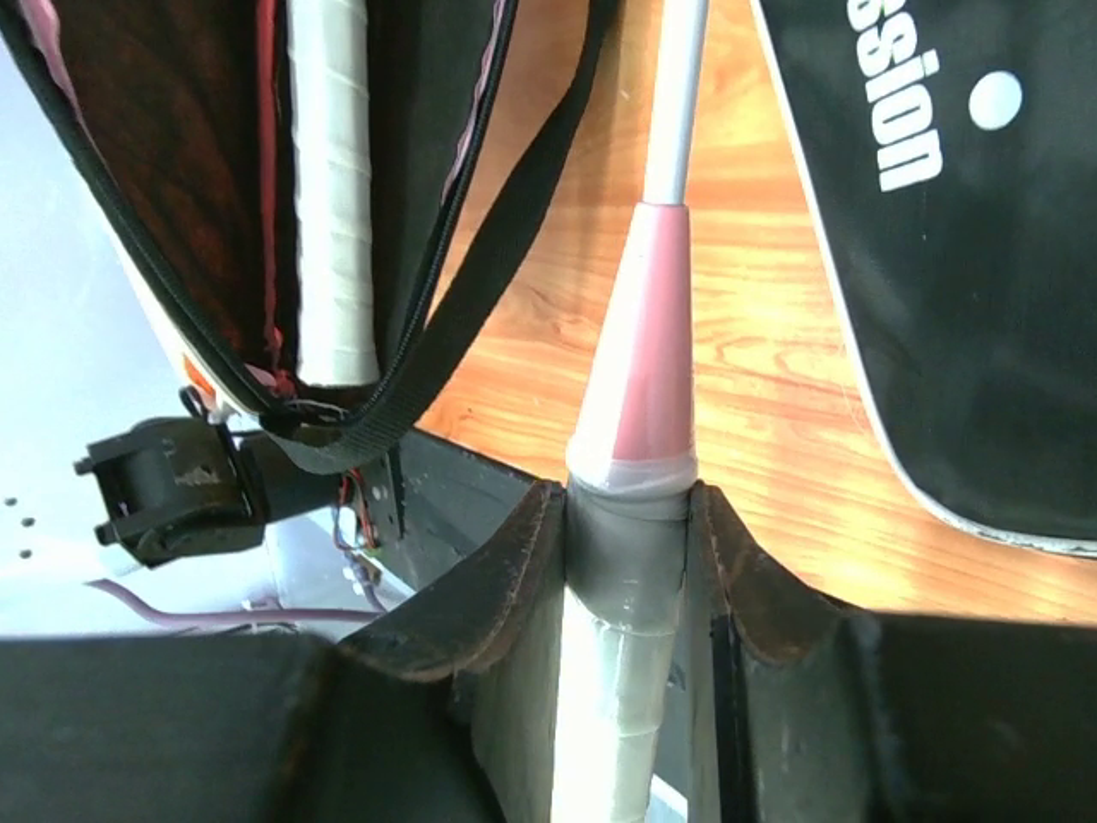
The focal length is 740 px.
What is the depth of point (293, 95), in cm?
23.2
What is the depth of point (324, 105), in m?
0.229
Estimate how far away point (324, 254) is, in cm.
23.7
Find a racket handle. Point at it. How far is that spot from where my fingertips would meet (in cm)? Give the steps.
Where the fingertips would meet: at (594, 496), depth: about 14.9 cm
Racket handle: at (335, 352), depth: about 24.3 cm
Ahead = object depth - fingertip depth = 24.3 - 14.9 = 9.4 cm
Right of the fingertips: about -9.0 cm
Down from the fingertips: about -3.6 cm
Straight-line distance = sqrt(ahead^2 + right^2 + down^2) = sqrt(9.4^2 + (-9.0)^2 + (-3.6)^2) = 13.5 cm
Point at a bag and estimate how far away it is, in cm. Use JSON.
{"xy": [1077, 158], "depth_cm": 13.6}
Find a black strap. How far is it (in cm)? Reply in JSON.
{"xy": [329, 450], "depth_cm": 24.6}
